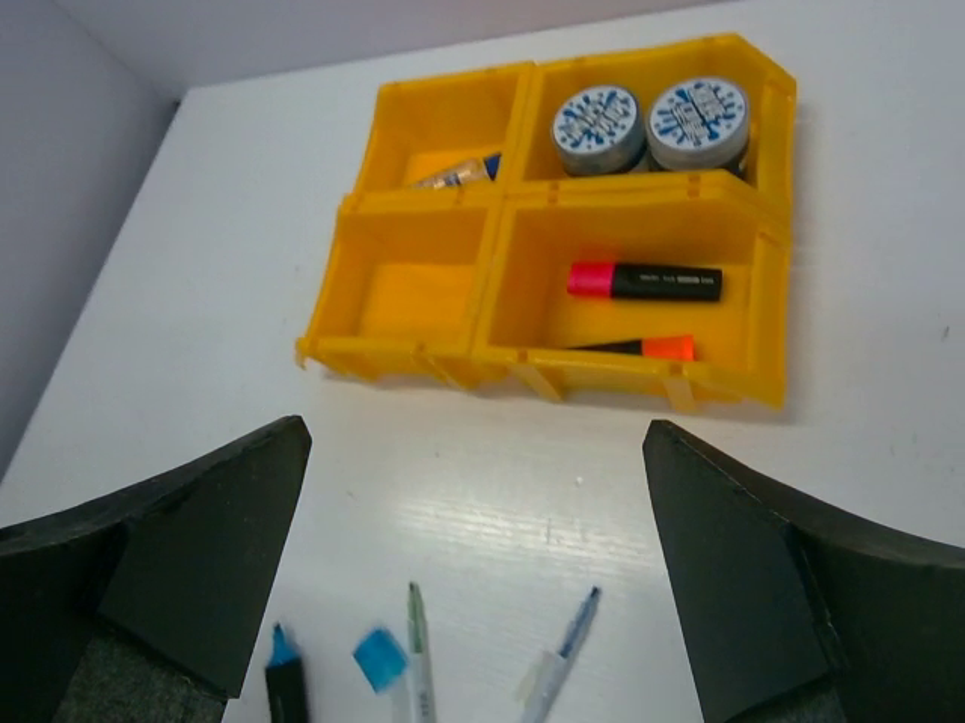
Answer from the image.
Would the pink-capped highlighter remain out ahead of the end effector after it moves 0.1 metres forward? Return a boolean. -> true
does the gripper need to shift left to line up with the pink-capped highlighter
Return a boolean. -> false
